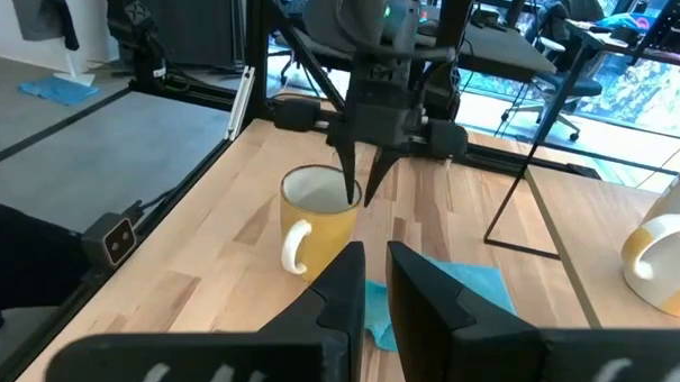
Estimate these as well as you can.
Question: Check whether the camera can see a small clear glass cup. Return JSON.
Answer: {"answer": false}

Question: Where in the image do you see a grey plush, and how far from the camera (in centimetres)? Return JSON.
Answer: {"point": null, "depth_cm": null}

